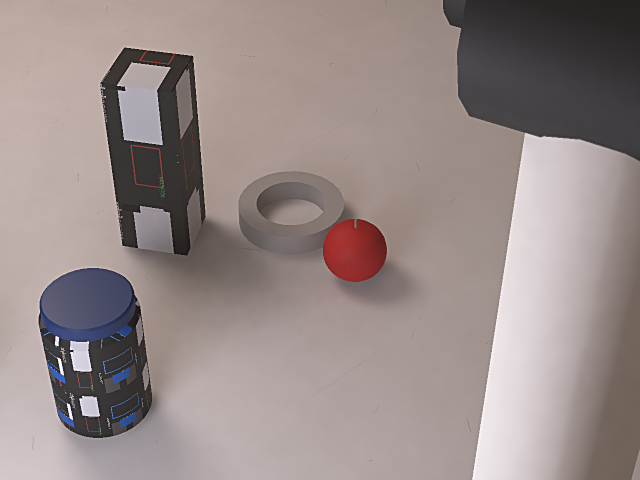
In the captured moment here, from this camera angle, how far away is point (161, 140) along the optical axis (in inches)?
45.58

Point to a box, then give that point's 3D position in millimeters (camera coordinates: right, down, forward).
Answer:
(154, 149), at (-164, -90, 1167)

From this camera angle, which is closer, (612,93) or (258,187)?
(612,93)

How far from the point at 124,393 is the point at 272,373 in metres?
0.156

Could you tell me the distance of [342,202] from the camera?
50.50 inches

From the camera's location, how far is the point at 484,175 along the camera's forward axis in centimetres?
136.0

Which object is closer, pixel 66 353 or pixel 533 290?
pixel 533 290

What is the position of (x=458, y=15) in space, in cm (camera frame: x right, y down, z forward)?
(8.8, -14.3, 74.8)

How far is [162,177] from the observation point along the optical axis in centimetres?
118.8

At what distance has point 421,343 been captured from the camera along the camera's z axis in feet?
3.779

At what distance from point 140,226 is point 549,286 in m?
0.838

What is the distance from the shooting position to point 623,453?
50.2 cm

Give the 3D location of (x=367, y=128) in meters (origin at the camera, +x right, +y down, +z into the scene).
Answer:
(0.058, -0.136, 1.432)

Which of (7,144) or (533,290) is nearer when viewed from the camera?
(533,290)

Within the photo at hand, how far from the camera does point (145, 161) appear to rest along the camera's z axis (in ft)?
3.870

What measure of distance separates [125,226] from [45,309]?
265 mm

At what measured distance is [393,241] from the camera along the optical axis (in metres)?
1.270

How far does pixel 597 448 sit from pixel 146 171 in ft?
2.528
